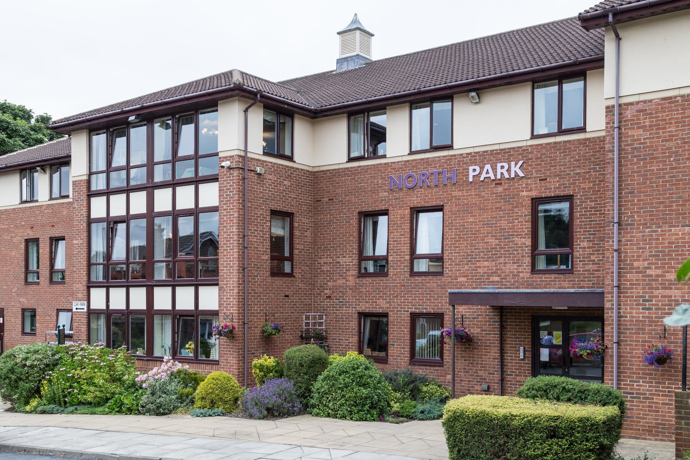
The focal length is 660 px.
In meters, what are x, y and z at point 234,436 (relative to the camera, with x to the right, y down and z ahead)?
(-1.92, 3.60, 11.41)

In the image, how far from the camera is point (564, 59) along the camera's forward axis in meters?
13.6

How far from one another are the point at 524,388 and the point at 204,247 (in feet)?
29.1

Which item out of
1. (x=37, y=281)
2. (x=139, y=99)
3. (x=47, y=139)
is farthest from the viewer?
(x=47, y=139)

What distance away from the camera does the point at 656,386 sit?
1088 cm

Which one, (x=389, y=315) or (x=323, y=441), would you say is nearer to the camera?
(x=323, y=441)

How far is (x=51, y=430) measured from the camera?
12.5 m

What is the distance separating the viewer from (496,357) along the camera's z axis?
14.1 m

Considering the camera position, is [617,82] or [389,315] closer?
[617,82]

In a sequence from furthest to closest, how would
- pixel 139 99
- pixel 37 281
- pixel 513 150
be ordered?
pixel 37 281
pixel 139 99
pixel 513 150

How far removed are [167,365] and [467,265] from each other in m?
7.25

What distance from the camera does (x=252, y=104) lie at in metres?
15.3

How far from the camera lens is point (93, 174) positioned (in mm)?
18078

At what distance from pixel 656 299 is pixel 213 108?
10596mm

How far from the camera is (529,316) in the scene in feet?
45.7

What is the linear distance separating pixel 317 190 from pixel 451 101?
4267 mm

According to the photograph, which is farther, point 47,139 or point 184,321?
point 47,139

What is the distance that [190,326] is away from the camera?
16.0m

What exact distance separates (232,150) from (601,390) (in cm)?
966

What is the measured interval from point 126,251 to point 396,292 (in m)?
7.16

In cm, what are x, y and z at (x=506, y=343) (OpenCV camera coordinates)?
(348, 245, 1413)

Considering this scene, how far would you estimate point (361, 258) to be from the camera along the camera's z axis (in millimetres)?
16516

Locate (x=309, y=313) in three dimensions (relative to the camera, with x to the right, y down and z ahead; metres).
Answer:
(-0.91, 2.15, 16.80)
